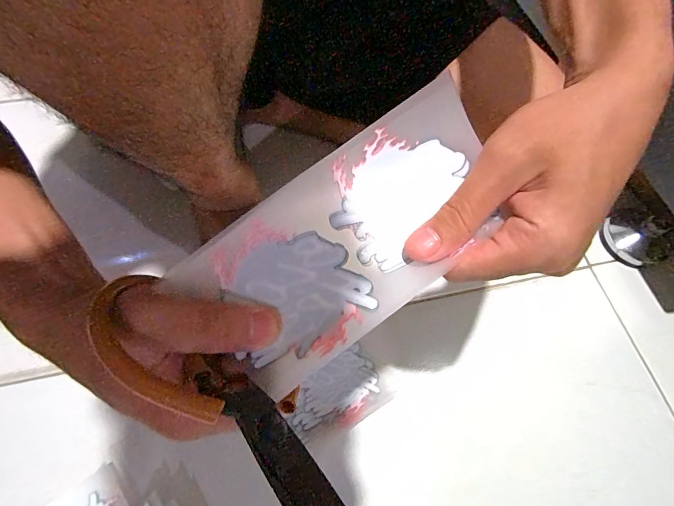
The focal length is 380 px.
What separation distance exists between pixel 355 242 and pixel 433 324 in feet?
0.850

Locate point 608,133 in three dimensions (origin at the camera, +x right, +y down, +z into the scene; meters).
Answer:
(0.119, -0.052, 0.167)

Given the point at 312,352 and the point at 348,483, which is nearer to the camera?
the point at 312,352

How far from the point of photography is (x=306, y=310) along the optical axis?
0.201 m

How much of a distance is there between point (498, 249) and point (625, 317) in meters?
0.391

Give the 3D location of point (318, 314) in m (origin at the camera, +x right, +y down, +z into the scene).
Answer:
(-0.009, 0.032, 0.198)

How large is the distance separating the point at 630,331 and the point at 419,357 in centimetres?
26.1

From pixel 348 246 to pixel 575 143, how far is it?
0.116 metres

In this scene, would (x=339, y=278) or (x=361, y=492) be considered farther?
(x=361, y=492)

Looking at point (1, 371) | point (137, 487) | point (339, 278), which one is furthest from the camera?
point (1, 371)

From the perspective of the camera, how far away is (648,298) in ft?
1.542

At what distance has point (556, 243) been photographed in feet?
0.555

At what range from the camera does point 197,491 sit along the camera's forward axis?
13.66 inches

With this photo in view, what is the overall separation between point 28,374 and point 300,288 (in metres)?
0.351

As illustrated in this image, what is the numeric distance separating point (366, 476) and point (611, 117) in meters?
0.342

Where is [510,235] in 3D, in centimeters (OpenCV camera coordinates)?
(8.2, -0.8, 18.0)

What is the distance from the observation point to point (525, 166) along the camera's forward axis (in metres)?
0.177

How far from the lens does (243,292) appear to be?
8.07 inches

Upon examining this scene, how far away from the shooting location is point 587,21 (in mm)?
199

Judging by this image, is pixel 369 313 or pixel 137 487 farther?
pixel 137 487

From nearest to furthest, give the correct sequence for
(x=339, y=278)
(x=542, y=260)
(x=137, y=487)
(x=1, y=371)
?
(x=542, y=260), (x=339, y=278), (x=137, y=487), (x=1, y=371)

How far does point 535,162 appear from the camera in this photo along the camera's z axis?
17.5cm

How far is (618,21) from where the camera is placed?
185mm
